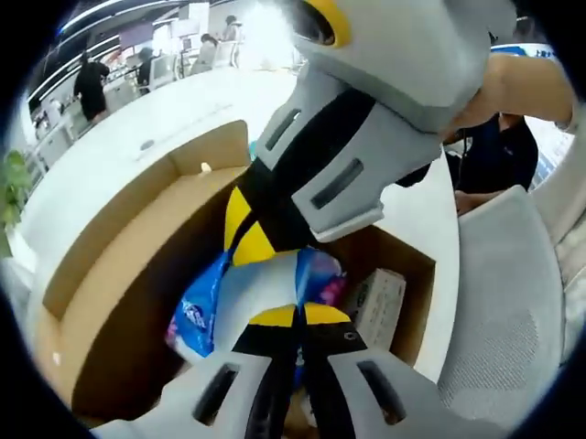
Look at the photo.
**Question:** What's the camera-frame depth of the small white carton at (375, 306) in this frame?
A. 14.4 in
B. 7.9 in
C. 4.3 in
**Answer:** C.

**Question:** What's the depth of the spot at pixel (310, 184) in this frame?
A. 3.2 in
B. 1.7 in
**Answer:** A.

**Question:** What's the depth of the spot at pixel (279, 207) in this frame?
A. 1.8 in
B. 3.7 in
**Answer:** B.

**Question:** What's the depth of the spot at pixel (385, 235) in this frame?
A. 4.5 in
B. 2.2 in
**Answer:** A.

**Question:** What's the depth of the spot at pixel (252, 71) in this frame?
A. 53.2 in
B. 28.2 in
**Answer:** B.

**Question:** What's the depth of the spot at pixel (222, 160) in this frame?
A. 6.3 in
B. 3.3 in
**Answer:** A.

